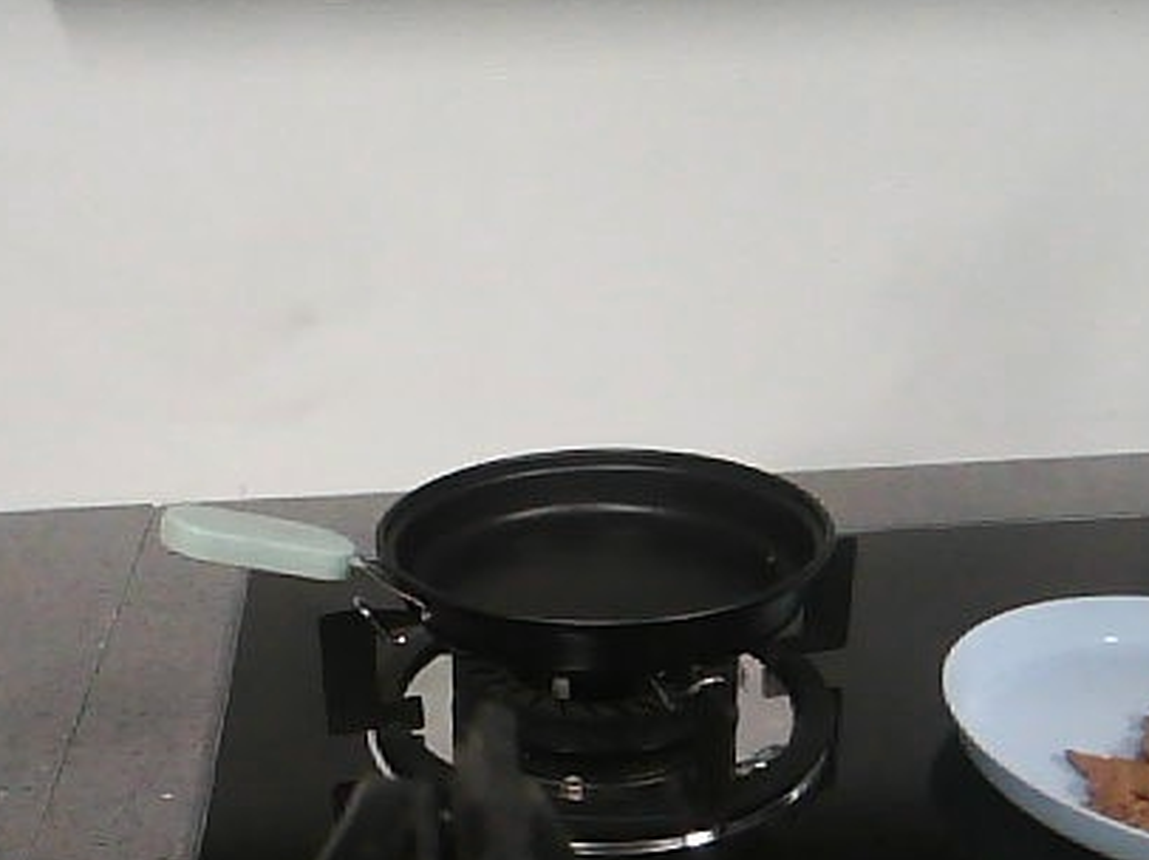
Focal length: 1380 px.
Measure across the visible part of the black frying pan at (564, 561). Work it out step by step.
True size ≈ 19.2 cm
Opposite edges: (265, 571), (828, 555)
Apparent size = sqrt((828 - 265)^2 + (571 - 555)^2) = 563 px
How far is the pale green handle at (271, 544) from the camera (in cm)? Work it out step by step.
True size ≈ 6.4 cm
Opposite edges: (159, 524), (354, 559)
Apparent size = sqrt((354 - 159)^2 + (559 - 524)^2) = 198 px
Distance from the camera = focal length * true size / apparent size = 1380 * 6.4 / 198 = 44.6 cm
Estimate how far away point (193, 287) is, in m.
0.731
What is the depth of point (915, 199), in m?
0.738
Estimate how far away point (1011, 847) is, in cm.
46.2
